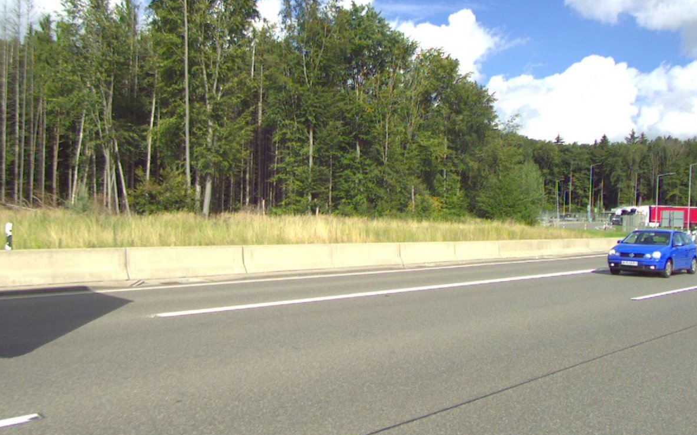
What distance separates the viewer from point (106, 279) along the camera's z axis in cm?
1333

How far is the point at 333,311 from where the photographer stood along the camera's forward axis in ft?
32.4

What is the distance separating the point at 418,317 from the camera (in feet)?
30.8

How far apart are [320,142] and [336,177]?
14.4m

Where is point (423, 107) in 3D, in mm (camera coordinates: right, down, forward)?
(9296, -13151, 74613)

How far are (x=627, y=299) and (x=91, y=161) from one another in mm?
58049

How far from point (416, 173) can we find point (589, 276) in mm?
55128

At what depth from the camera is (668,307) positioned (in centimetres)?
1100

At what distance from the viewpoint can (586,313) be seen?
1024cm

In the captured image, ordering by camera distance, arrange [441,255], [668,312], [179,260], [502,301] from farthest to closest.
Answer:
[441,255], [179,260], [502,301], [668,312]

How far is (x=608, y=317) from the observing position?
9883 millimetres

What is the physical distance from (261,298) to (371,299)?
213 cm

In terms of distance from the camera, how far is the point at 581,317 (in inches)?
384

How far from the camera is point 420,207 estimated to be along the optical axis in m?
62.2

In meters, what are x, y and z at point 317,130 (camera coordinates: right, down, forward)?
(-3.24, -8.51, 59.80)

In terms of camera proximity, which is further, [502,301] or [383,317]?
[502,301]

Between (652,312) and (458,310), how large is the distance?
3.30 meters

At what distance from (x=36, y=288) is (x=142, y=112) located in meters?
56.6

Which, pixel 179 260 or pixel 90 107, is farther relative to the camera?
pixel 90 107

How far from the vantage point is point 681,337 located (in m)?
8.16

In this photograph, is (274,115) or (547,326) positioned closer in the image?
(547,326)

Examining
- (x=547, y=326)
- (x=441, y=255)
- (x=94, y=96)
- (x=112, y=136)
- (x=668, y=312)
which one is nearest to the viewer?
(x=547, y=326)

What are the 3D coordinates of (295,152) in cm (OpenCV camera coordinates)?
(-539, -634, 5915)
